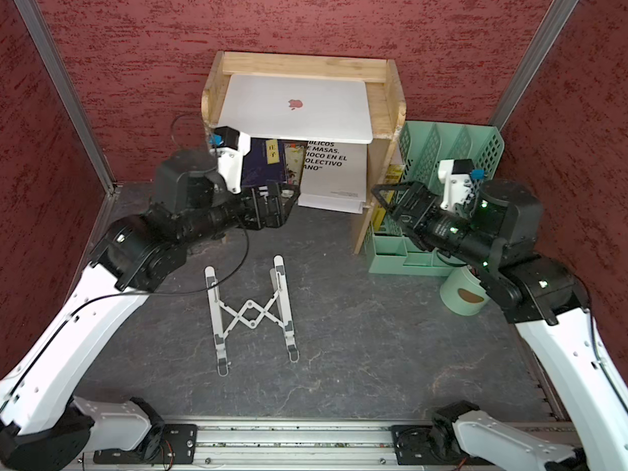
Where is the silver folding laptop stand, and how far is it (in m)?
(251, 313), 0.880 m
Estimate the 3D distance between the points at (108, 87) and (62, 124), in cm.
16.1
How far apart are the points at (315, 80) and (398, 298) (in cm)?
59.3
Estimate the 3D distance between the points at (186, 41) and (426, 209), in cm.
69.8
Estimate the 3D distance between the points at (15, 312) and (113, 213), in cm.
42.4
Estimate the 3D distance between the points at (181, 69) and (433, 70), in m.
0.658
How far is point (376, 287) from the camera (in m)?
0.996
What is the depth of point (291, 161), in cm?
97.4
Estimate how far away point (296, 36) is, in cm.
88.2
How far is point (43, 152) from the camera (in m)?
0.909
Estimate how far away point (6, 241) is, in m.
0.788
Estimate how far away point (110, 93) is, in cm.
101.0
